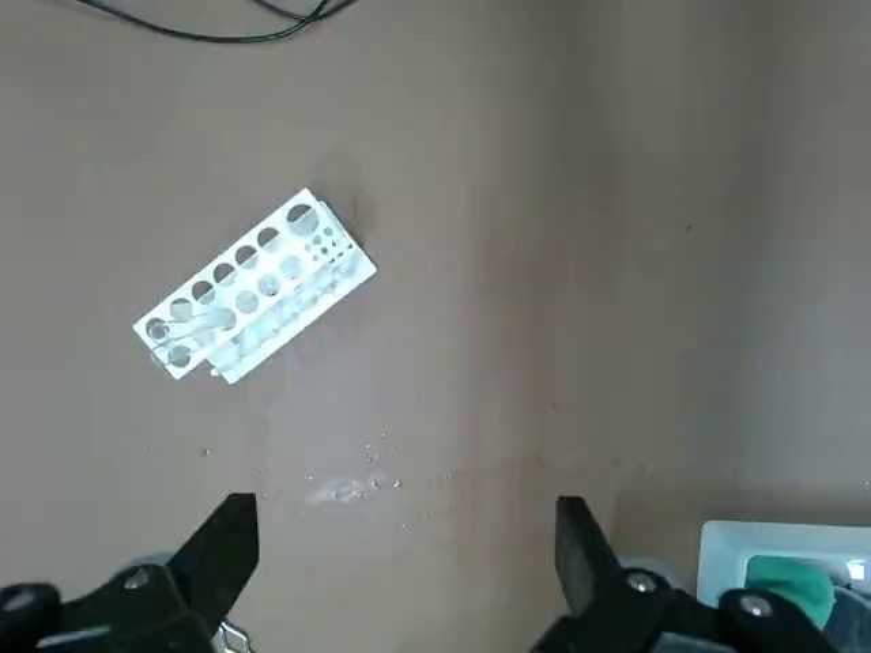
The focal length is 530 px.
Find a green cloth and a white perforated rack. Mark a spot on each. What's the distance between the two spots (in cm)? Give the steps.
Green cloth: pixel (803, 584), depth: about 61.8 cm
White perforated rack: pixel (279, 278), depth: about 51.6 cm
Difference across the image: about 68.3 cm
Depth difference = 61.8 - 51.6 = 10.2 cm
Distance = sqrt(difference across the image^2 + depth difference^2) = sqrt(68.3^2 + 10.2^2) = 69.1 cm
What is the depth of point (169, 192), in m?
0.60
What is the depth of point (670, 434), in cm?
64.0
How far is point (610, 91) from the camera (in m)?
0.59
